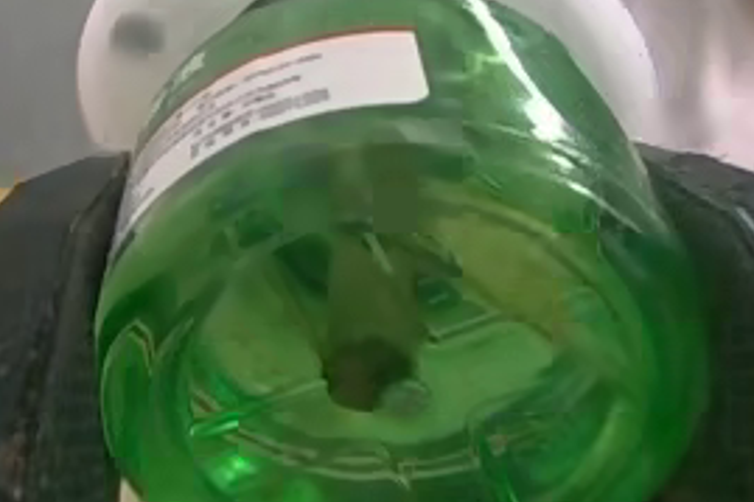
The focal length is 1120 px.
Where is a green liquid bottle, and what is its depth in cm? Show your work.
Pixel: (405, 351)
Endpoints: (105, 286), (693, 286)
Size in the image = 693 - 105 = 588 px
True size: about 4.0 cm
Depth = focal length * true size / size in the image = 1120 * 4.0 / 588 = 7.6 cm
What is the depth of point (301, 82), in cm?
7.9
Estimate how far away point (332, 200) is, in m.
0.072
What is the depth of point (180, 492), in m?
0.083
